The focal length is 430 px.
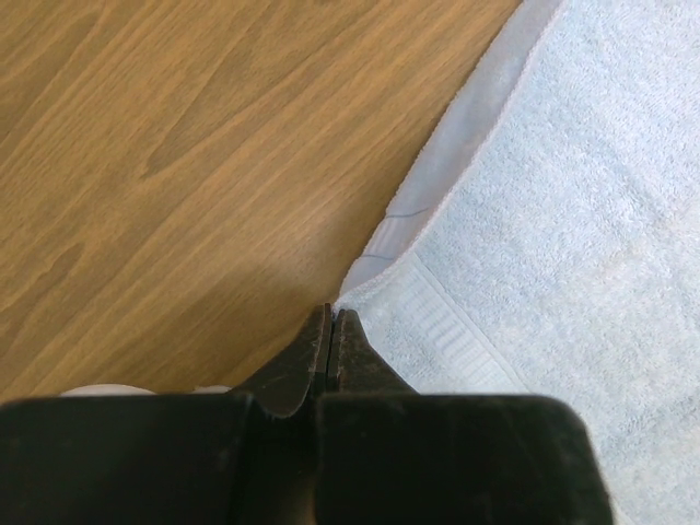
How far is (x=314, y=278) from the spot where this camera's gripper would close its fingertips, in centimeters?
7.3

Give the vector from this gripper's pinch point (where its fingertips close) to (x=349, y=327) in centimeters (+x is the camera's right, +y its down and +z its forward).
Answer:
(0.5, 0.0, -3.0)

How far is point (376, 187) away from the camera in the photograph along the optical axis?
213mm

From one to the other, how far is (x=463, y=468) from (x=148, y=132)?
23.1 centimetres

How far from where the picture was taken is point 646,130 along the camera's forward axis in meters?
0.200

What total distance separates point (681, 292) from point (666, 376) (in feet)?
0.146

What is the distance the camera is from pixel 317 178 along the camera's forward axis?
214 mm

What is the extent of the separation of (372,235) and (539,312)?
9.3 cm

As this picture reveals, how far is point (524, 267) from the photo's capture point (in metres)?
0.212

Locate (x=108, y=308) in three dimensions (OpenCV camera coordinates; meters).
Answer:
(-0.131, 0.022, 0.228)

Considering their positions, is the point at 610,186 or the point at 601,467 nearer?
the point at 610,186

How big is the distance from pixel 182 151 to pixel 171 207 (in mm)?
29

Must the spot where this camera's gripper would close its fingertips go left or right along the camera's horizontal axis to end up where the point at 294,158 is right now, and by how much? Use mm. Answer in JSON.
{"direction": "left", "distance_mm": 23}

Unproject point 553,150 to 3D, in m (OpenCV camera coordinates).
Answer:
(0.096, -0.057, 0.203)

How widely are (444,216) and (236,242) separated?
0.347ft

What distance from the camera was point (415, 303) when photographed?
8.59 inches

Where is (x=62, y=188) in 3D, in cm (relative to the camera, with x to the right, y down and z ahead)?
(-15.1, -4.2, 22.1)

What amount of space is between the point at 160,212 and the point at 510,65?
0.186 m

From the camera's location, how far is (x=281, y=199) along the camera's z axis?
0.708 feet

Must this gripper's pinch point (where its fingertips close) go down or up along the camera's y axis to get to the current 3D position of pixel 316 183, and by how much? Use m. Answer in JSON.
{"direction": "up", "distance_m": 0.059}

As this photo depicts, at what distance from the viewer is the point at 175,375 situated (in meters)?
0.232

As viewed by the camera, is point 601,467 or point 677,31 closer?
point 677,31

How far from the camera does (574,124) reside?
20.1 centimetres

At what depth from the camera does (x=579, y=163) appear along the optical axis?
8.01 inches
